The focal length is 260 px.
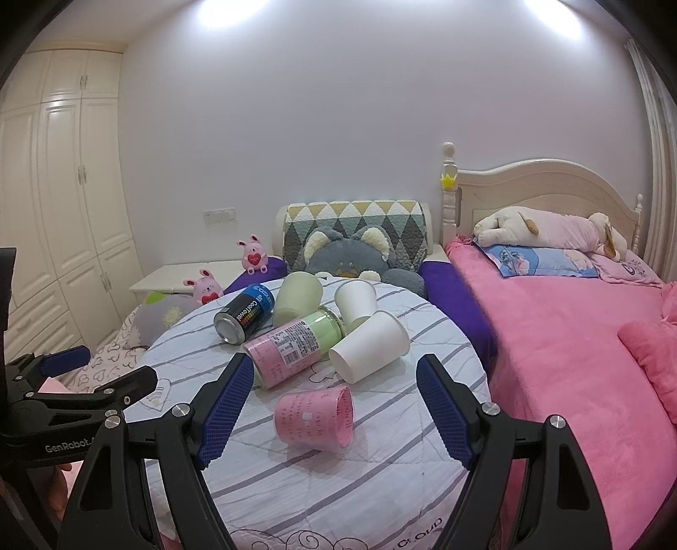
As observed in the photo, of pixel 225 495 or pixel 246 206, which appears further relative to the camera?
pixel 246 206

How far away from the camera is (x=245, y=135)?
1.16m

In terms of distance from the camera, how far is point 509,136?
0.93 metres

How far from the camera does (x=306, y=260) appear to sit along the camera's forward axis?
43.26 inches

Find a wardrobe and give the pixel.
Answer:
(55, 169)

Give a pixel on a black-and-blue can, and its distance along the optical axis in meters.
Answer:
(246,313), 0.397 meters

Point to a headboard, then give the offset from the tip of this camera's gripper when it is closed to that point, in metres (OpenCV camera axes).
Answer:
(542,191), offset (1.099, -0.561, 0.851)

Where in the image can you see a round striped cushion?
(339, 487)

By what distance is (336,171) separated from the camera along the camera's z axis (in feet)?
3.92

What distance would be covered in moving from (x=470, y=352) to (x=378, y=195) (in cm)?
104.1

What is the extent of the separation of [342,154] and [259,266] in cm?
66.9

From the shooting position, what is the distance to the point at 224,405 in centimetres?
8.2

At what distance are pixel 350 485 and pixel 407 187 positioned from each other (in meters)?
1.24

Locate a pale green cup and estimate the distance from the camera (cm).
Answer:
[296,301], 40.9 cm

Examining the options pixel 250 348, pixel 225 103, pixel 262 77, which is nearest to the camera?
pixel 250 348

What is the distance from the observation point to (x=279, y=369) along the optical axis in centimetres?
29.6

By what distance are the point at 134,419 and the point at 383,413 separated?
1.078ft

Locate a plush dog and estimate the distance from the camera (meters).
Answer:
(550, 229), 0.902 meters

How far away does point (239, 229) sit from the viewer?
1.42 metres

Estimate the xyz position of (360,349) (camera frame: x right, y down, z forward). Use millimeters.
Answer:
(31, 69, 298)

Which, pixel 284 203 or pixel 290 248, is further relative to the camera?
pixel 284 203

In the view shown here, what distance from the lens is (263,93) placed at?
3.389ft

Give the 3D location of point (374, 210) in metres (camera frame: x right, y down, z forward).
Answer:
(0.182, -0.365, 1.147)
